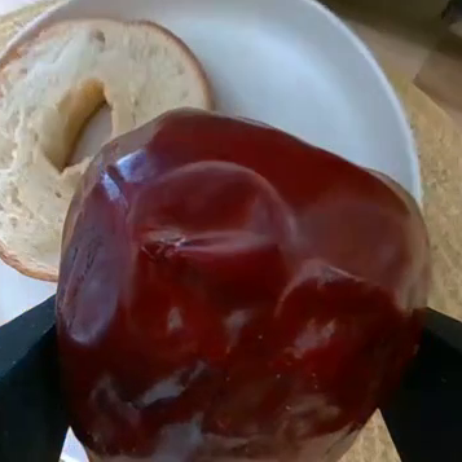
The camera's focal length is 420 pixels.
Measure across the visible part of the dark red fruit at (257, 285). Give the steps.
Real size ≈ 6.7 cm
Endpoints: (58, 285), (427, 285)
Size in the image = 427 − 58 = 369 px
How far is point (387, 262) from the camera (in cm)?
6.8
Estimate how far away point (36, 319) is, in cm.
8.3
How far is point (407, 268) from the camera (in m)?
0.070
